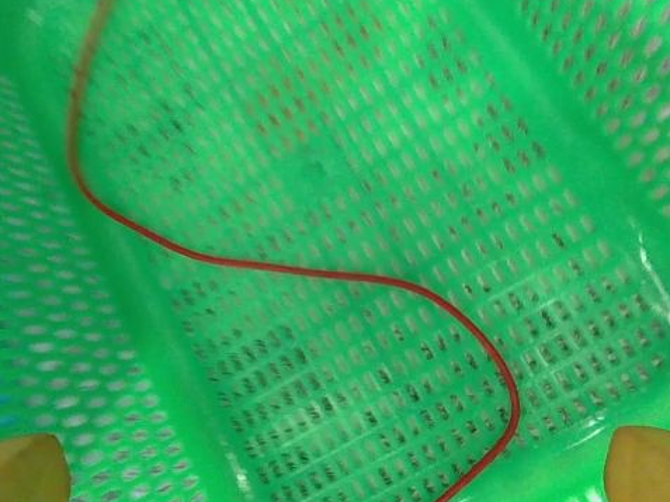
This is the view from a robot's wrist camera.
In the gripper's frame of reference, is the green basket at (509, 111) up or down from the jaws' axis, and how much?
Just 2.8 cm up.

Give the depth of the green basket at (509, 111) relative to the camera.
About 22.2 cm from the camera.

L/R offset to the green basket at (509, 111) from the tips?
Around 7.3 cm to the right.

